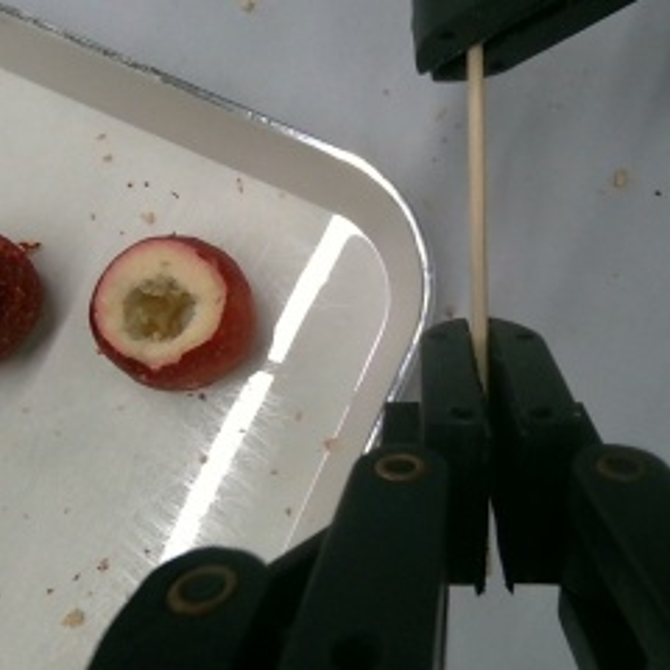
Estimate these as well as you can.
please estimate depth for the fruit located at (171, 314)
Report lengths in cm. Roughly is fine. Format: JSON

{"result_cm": 12}

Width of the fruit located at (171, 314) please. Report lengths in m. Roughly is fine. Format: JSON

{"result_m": 0.03}

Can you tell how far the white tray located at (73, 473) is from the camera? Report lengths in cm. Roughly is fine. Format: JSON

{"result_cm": 13}

